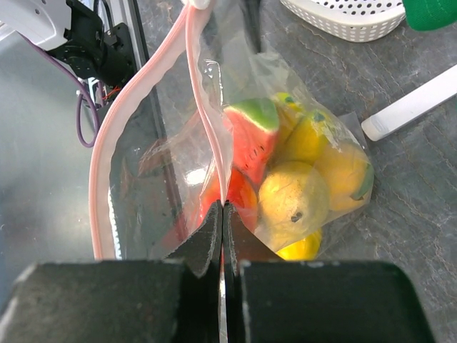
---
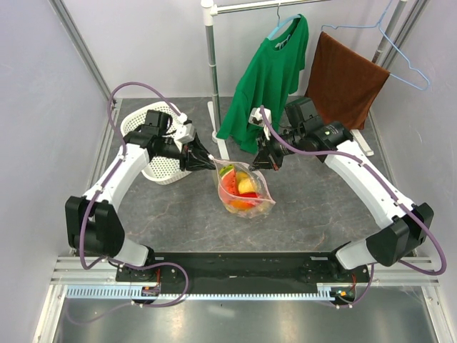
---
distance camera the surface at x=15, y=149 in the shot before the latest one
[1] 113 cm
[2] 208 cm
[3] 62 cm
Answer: [3] 62 cm
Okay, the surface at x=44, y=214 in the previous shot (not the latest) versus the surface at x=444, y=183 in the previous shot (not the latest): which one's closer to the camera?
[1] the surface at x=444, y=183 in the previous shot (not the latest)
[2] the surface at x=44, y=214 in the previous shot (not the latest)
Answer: [1] the surface at x=444, y=183 in the previous shot (not the latest)
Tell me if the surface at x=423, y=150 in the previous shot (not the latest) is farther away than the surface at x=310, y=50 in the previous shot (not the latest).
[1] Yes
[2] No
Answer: [2] No
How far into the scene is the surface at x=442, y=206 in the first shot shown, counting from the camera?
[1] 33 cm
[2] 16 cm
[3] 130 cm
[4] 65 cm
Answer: [1] 33 cm
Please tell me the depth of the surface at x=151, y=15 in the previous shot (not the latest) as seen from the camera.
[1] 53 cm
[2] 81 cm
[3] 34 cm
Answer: [1] 53 cm
